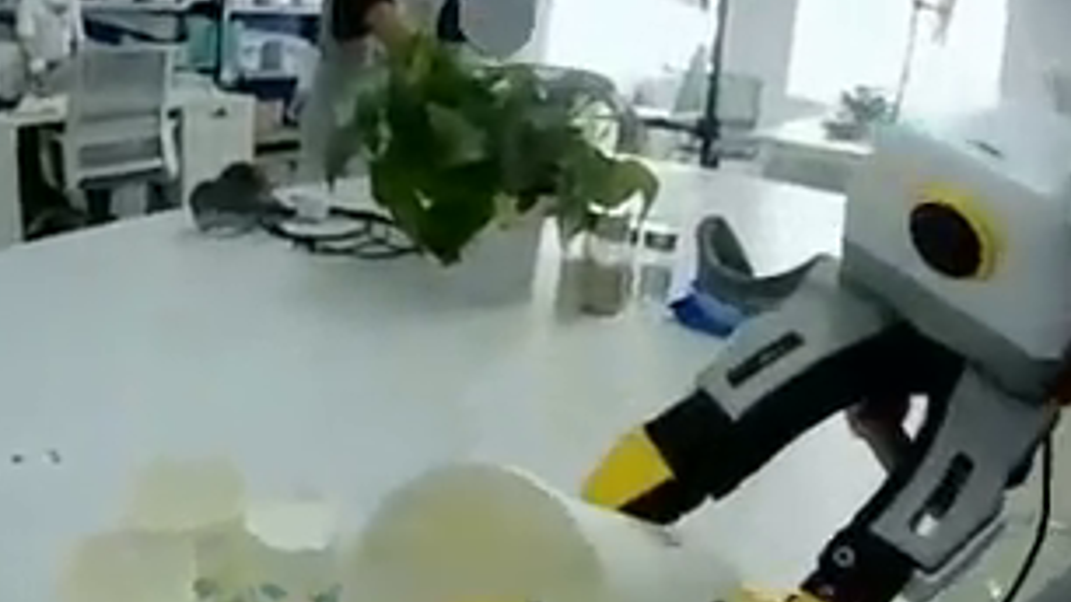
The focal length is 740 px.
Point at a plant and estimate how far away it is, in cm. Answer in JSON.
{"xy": [474, 145], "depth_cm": 77.8}
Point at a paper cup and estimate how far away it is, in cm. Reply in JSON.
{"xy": [131, 582], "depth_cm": 24.7}
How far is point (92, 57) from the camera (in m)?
2.197
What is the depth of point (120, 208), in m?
2.506
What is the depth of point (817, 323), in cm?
22.2
